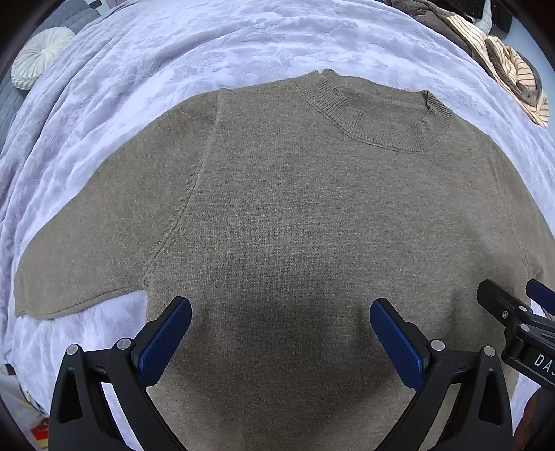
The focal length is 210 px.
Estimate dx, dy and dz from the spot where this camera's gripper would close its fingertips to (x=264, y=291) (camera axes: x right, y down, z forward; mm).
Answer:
(-10, 4, 17)

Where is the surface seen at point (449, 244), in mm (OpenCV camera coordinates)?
(150, 7, 146)

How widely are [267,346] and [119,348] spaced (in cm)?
10.1

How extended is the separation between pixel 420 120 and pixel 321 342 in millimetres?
238

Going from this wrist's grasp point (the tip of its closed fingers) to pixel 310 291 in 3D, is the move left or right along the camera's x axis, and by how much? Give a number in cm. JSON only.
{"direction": "right", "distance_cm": 2.2}

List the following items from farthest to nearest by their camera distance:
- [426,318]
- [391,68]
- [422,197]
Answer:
1. [391,68]
2. [422,197]
3. [426,318]

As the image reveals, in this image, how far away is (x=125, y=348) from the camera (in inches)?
2.46

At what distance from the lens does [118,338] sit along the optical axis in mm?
146

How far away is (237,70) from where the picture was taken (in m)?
0.191

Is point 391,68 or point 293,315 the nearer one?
point 293,315

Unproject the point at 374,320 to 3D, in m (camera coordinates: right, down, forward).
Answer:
(0.055, 0.048, 0.108)

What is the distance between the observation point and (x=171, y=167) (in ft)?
0.559

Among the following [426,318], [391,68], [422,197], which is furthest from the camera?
[391,68]

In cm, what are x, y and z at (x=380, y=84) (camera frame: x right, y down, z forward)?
(11.7, -17.4, 18.1)

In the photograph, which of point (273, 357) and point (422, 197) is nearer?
point (273, 357)

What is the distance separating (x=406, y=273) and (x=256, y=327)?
0.119 metres

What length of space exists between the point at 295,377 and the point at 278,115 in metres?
0.217

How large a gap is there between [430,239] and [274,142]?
157 millimetres

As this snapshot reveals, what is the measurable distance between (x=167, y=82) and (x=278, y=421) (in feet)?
1.289

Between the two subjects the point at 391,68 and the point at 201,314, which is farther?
the point at 391,68

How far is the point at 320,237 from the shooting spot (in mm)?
155

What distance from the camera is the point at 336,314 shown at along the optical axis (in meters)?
0.141

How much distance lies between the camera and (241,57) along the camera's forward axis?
19.5 cm

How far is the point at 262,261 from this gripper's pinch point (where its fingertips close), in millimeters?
30

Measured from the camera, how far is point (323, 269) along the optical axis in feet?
0.489

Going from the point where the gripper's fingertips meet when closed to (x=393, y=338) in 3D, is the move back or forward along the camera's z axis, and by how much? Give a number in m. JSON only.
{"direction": "back", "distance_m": 0.047}

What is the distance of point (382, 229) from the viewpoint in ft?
0.504
